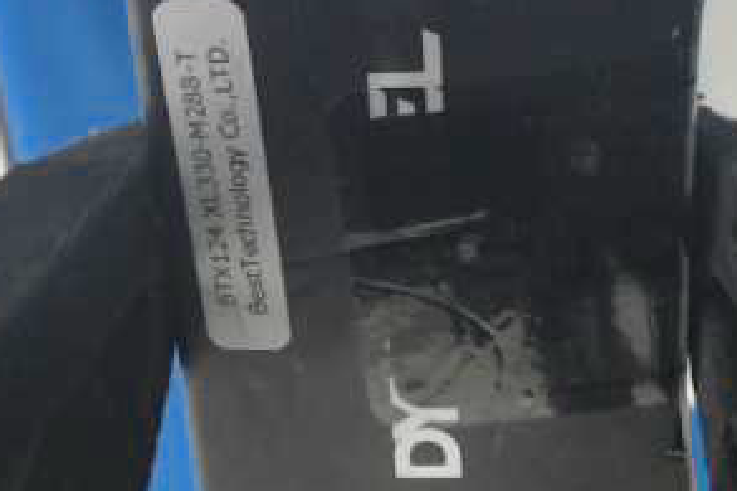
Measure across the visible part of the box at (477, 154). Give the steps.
Physical size ≈ 4.4 cm
Edge pixels: (154, 168), (687, 146)
Size in pixels = √((687 - 154)² + (168 - 146)²) = 533 px
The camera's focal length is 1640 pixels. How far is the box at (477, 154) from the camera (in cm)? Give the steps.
Distance = focal length × physical size / size in pixels = 1640 × 4.4 / 533 = 13.5 cm
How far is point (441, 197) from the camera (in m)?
0.137
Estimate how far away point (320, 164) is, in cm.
13.7
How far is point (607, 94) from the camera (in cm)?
13.2
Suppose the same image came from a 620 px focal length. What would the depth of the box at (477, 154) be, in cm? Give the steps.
Distance = focal length × physical size / size in pixels = 620 × 4.4 / 533 = 5.1 cm
